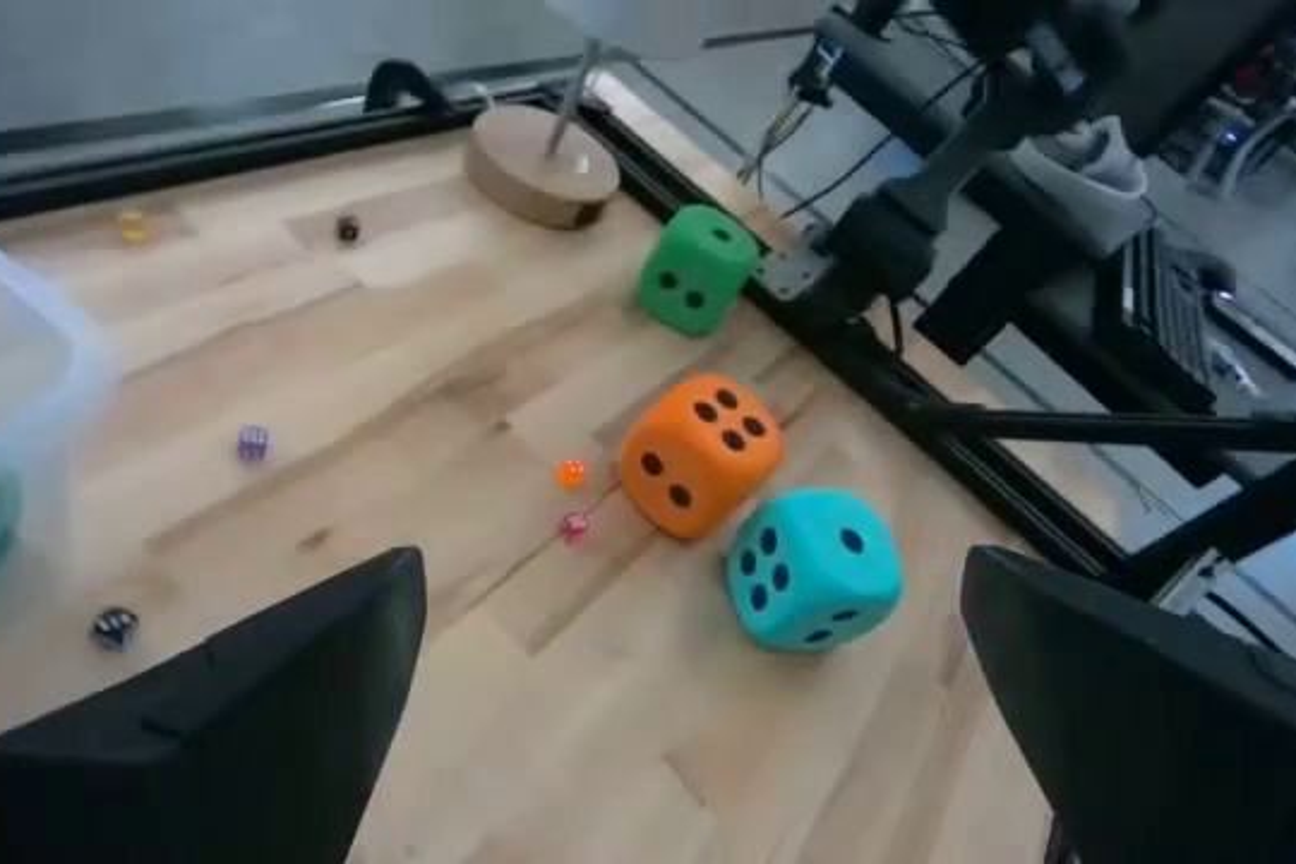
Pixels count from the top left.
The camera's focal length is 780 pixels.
If the only one of the green die at (704, 260) and the tiny purple die at (250, 435) left unmoved is the one nearest the lens, is the green die at (704, 260) left unmoved?
no
If the robot grabbed the green die at (704, 260) when it meant to grab the tiny purple die at (250, 435), did it err to the right or left?
right
Imagine looking back at the camera from the far side of the scene. Would the green die at (704, 260) be on your right or left compared to the tiny purple die at (250, 435)?
left
If the items were numbered upward starting from the bottom of the picture, which of the green die at (704, 260) or the tiny purple die at (250, 435) gets the smaller number?
the tiny purple die
